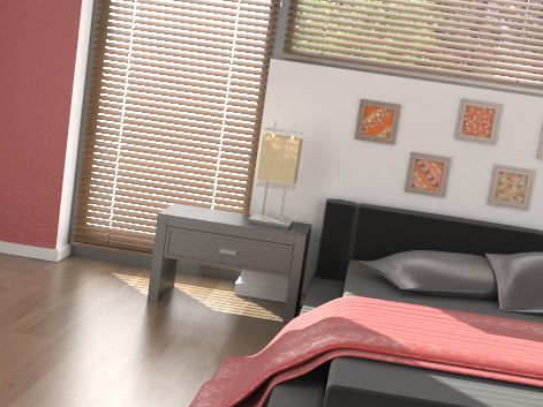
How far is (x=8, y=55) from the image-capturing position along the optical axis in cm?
530

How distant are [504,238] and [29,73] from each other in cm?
254

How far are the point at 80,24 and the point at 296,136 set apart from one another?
4.10 feet

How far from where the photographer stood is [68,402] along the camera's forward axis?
3.32 meters

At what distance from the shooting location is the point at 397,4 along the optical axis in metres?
5.30

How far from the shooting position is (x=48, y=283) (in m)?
4.91

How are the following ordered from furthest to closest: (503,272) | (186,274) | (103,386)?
(186,274) > (503,272) > (103,386)

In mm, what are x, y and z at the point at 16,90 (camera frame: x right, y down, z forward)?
(-1315, -582, 5321)

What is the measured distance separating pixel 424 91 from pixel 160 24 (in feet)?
4.70

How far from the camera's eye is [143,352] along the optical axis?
13.1ft

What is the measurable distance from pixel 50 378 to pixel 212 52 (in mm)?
2355

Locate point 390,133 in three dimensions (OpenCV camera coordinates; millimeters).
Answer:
(585, -345, 5044)

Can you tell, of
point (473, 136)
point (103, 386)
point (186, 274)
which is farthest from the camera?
point (186, 274)

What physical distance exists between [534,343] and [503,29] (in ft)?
7.23

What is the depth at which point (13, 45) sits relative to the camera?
5.29 meters

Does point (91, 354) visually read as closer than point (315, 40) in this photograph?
Yes

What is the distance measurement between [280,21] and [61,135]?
4.20ft

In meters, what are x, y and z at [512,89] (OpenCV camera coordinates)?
(1.23, -0.58, 5.21)

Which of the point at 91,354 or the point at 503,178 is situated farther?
the point at 503,178

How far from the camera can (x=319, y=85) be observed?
16.6 feet

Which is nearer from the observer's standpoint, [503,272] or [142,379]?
[142,379]

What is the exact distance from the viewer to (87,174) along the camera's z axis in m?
5.52

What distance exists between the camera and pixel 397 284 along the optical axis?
4.25m
